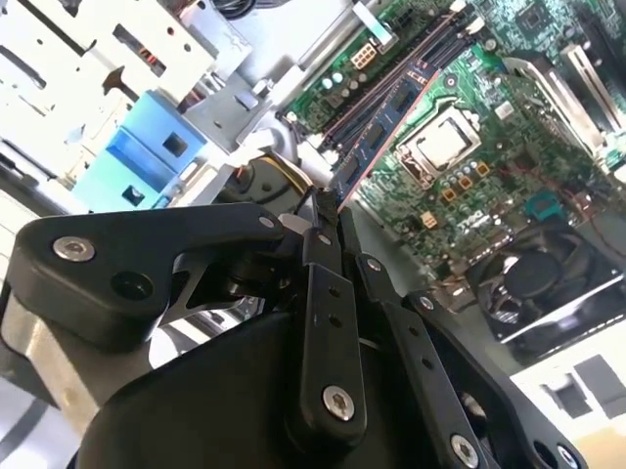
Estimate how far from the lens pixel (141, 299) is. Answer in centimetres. Around 6.8 cm.
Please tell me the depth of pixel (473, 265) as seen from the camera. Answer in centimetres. 35.6 cm from the camera.
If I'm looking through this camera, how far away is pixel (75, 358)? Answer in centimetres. Around 6.3 cm.
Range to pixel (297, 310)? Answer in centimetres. About 8.7 cm from the camera.
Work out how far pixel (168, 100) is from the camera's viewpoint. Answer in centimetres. Pixel (168, 100) sits about 20.3 cm away.
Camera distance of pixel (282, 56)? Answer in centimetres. Roughly 33.8 cm from the viewpoint.
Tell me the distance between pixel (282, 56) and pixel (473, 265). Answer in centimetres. About 25.6 cm, straight-line.
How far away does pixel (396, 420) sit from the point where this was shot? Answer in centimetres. The camera is 7.3 cm from pixel (396, 420).
